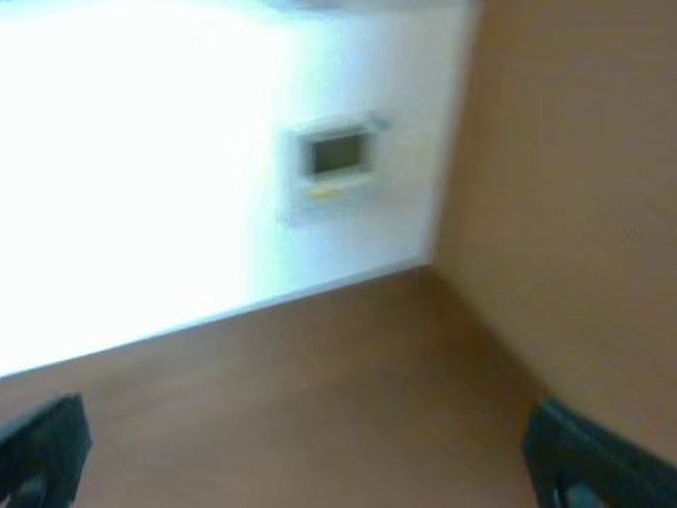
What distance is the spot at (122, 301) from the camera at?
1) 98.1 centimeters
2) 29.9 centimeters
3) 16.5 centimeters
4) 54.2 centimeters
4
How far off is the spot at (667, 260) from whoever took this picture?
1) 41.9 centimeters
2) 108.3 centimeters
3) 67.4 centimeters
1
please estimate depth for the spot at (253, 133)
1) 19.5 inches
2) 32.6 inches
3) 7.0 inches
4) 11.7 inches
1
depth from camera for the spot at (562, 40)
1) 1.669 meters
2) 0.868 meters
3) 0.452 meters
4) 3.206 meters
3
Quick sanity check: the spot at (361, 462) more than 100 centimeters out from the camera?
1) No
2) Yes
1
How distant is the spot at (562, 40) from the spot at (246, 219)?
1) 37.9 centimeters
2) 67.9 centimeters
1
